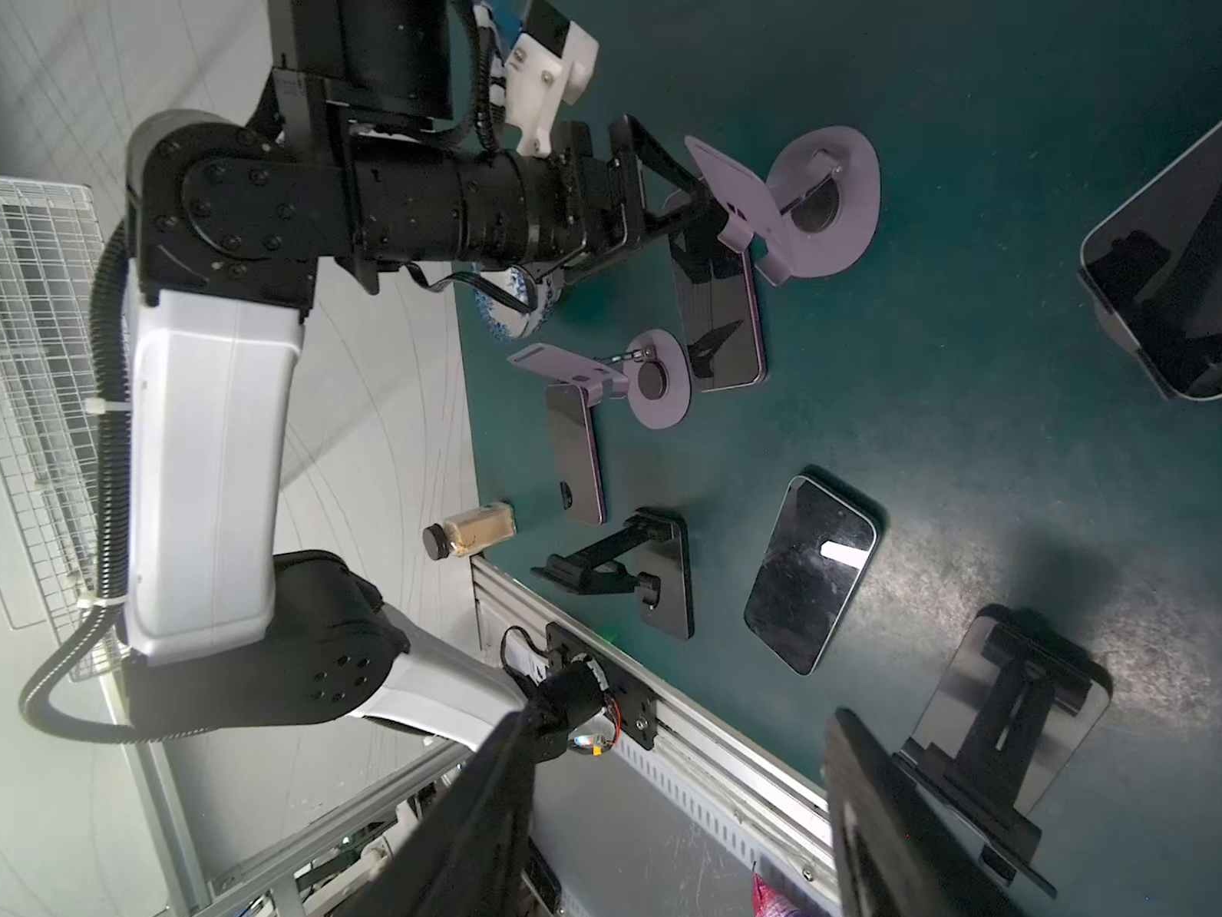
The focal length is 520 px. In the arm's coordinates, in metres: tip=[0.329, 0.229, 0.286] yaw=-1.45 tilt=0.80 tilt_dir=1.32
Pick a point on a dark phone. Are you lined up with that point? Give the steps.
Dark phone: pixel (711, 270)
Where the gripper would land if lowered straight down: (1020, 470)
Offset right in the image ≈ -0.216 m
Offset up in the image ≈ 0.115 m
Image right, in the arm's axes = (cos(yaw), sin(yaw)) = (cos(-1.45), sin(-1.45)) = (0.121, -0.993)
Image up, in the arm's axes = (-sin(yaw), cos(yaw)) = (0.993, 0.121)
Move = offset right · image right + offset up · image up = -0.216 · (0.121, -0.993) + 0.115 · (0.993, 0.121) = (0.088, 0.228) m
Target = tip + move = (0.329, 0.229) + (0.088, 0.228) = (0.417, 0.457) m
Length of the move = √(0.088² + 0.228²) = 0.244 m
Lined up (within 0.02 m)? 0.244 ≥ 0.02, so no
